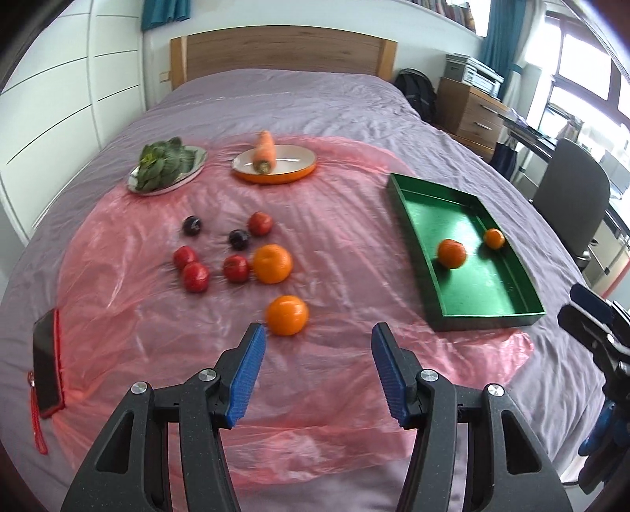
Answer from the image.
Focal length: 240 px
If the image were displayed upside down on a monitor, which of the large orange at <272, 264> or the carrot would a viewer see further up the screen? the large orange
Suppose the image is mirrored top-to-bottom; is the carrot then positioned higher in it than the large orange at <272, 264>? no
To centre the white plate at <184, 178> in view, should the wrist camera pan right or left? left
